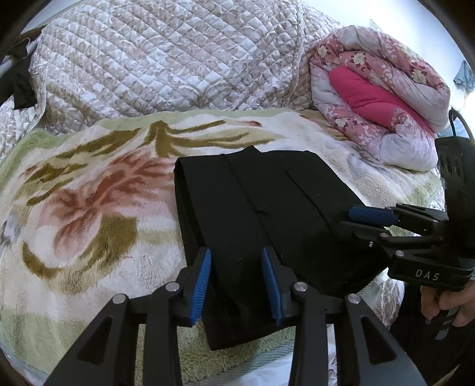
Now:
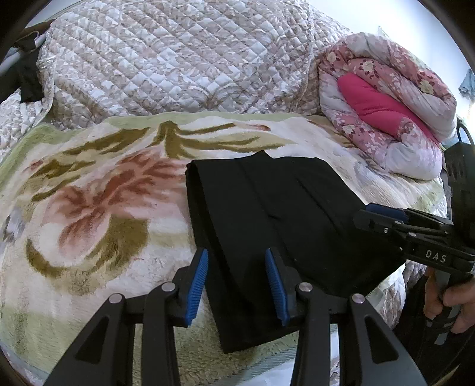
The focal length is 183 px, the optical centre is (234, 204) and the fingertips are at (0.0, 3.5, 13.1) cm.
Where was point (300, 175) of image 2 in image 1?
[290, 168]
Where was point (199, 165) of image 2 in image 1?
[184, 162]
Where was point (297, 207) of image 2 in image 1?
[285, 199]
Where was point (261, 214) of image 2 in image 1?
[248, 210]
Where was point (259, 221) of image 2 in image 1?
[245, 214]
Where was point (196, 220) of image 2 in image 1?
[183, 217]
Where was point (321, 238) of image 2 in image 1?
[310, 230]
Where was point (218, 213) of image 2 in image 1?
[203, 208]
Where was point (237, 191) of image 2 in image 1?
[223, 186]
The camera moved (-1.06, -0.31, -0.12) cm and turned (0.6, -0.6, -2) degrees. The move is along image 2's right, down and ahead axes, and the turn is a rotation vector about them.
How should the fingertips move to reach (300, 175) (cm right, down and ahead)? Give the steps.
Match in image 1: (290, 168)
Lens distortion: small
Without the rotation = (290, 168) rotated by (-0.6, 0.6, 2) degrees = (293, 172)
Shift in x = 293 - 300 = -7 px, too small to triangulate
Estimated depth ≈ 21.0 cm
Right of the camera ≈ 7.9 cm
Down from the camera ≈ -3.6 cm
Offset = (right, down, depth) - fingertips = (7.9, -3.6, 21.0) - (0.0, 3.5, 13.1) = (7.9, -7.1, 7.9) cm
Is that point where the fingertips would close? no
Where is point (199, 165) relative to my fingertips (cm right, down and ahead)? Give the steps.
Match in image 1: (184, 162)
Lens distortion: too large to triangulate
Estimated depth ≈ 16.8 cm
Right of the camera = (x - centre x) × depth / focal length = (199 - 234) × 16.8 / 183 = -3.2 cm
Down from the camera = (y - centre y) × depth / focal length = (165 - 204) × 16.8 / 183 = -3.6 cm
Offset = (right, down, depth) - fingertips = (-3.2, -3.6, 16.8) - (0.0, 3.5, 13.1) = (-3.2, -7.1, 3.7) cm
Is that point where the fingertips would close? no
